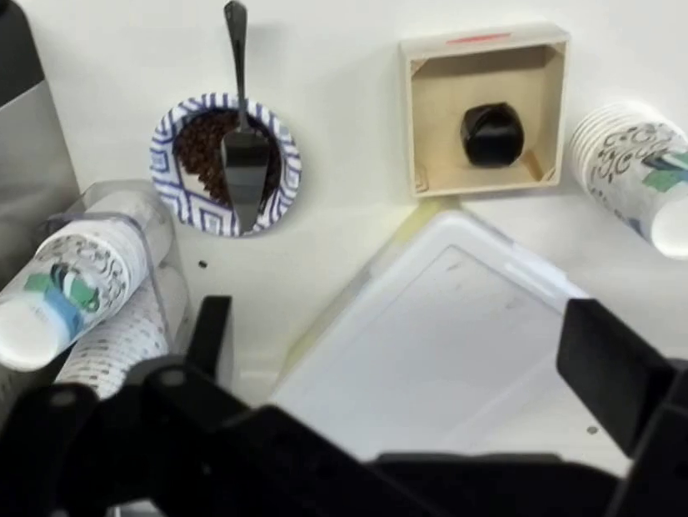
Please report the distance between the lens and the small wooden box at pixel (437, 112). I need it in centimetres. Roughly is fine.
61
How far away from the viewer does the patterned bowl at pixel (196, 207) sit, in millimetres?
690
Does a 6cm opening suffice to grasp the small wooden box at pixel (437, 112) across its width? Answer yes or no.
no
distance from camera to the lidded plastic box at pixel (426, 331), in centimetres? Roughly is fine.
60
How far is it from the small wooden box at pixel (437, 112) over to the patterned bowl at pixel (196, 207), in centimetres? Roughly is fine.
28
